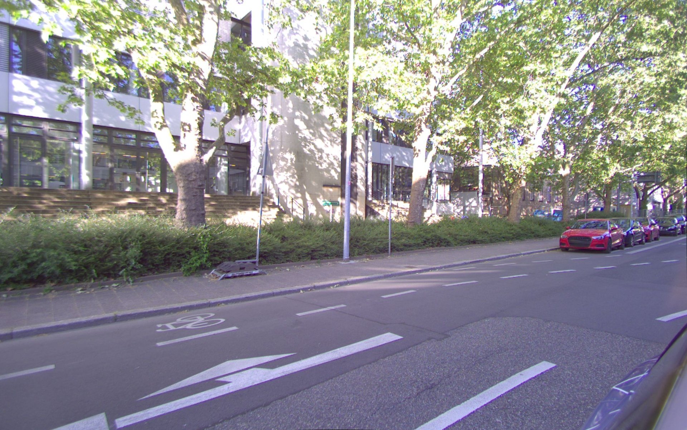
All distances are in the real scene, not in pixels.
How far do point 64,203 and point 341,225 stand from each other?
9.88m

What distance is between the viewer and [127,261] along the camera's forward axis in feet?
23.8

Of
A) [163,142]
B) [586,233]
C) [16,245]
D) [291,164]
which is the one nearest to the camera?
[16,245]

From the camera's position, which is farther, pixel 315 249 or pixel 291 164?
pixel 291 164

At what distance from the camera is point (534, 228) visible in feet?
64.1

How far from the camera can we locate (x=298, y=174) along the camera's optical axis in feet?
63.2

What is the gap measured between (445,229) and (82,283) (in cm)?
1337

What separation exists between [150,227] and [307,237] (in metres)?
4.40

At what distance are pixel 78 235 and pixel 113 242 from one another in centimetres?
66

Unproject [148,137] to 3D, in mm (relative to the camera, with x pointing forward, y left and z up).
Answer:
(23253, 12443, 4629)

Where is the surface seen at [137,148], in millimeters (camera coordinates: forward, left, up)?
(18741, 10625, 3183)

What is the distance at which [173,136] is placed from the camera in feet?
29.4

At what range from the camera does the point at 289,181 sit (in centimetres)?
1909

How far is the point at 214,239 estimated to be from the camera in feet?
27.4

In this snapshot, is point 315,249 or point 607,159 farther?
point 607,159

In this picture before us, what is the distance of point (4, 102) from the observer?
15281mm

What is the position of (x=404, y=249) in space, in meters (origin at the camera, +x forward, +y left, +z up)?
(12.57, -2.34, -1.33)

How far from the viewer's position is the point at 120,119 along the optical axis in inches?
708

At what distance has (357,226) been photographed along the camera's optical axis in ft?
39.4

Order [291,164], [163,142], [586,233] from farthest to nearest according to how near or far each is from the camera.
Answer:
[291,164]
[586,233]
[163,142]

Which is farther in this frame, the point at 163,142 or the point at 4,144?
the point at 4,144

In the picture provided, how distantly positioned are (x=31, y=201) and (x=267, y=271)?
950cm

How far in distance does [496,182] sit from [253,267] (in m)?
47.2
